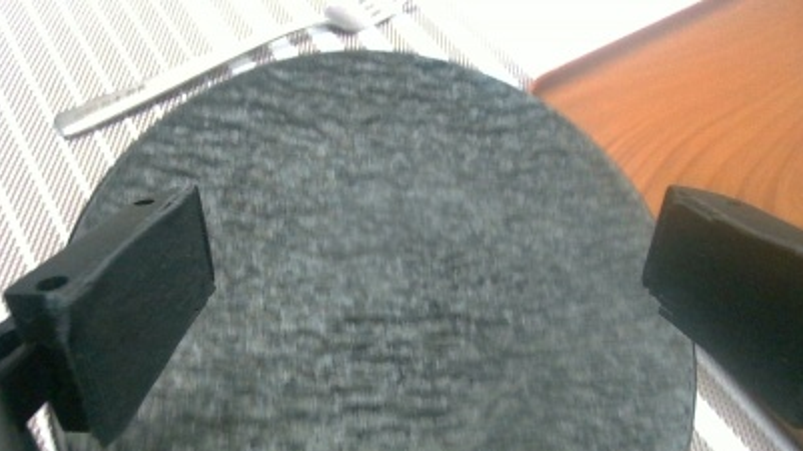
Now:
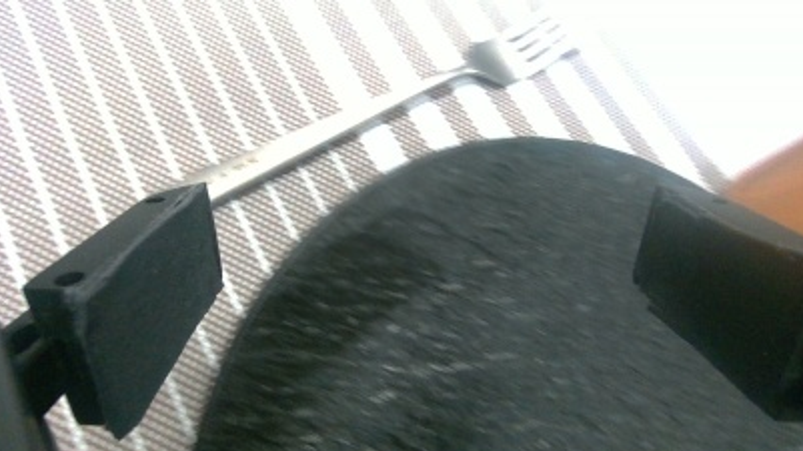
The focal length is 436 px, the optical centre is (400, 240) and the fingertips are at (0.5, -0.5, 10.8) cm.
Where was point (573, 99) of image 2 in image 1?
[411, 38]
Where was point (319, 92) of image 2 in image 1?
[195, 37]
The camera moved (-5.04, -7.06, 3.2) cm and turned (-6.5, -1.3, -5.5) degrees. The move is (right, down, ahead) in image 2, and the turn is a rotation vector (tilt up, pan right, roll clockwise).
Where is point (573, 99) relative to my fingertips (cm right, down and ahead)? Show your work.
In image 1: (411, 38)
Lens distortion: small
With the camera's turn undone = (411, 38) rotated by (6.5, 1.3, 5.5) degrees = (445, -23)
Parallax in x = 445 - 573 = -128 px
Pixels from centre = 445 - 400 = 45 px
Depth = (focal length * move right - pixels from centre * move ahead) / parallax = (436 * (-5.04) - 45 * 3.2) / (-128) = (-2197.44 - 144) / (-128) = -2341.44 / (-128) = 18.3 cm
Right of the camera = (x - centre x) * depth / focal length = (573 - 400) * 18.3 / 436 = 7.3 cm
Down from the camera = (y - centre y) * depth / focal length = (99 - 240) * 18.3 / 436 = -5.9 cm
From the fingertips = (right, down, depth) - fingertips = (7.3, -5.9, 18.3) - (0.5, -0.5, 10.8) = (6.8, -5.4, 7.5) cm
Would the fingertips close on that exact spot? no
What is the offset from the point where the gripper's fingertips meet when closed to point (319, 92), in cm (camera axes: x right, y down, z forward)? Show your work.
In image 1: (195, 37)
Lens distortion: small
With the camera's turn undone = (195, 37) rotated by (6.5, 1.3, 5.5) degrees = (218, -44)
Parallax in y = -44 - 92 = -136 px
Pixels from centre = -44 - 240 = -284 px
Depth = (focal length * move down - pixels from centre * move ahead) / parallax = (436 * (-7.06) - (-284) * 3.2) / (-136) = (-3078.16 - (-908.8)) / (-136) = -2169.36 / (-136) = 16.0 cm
Right of the camera = (x - centre x) * depth / focal length = (319 - 400) * 16.0 / 436 = -3.0 cm
Down from the camera = (y - centre y) * depth / focal length = (92 - 240) * 16.0 / 436 = -5.4 cm
From the fingertips = (right, down, depth) - fingertips = (-3.0, -5.4, 16.0) - (0.5, -0.5, 10.8) = (-3.5, -4.9, 5.2) cm
Would the fingertips close on that exact spot? no
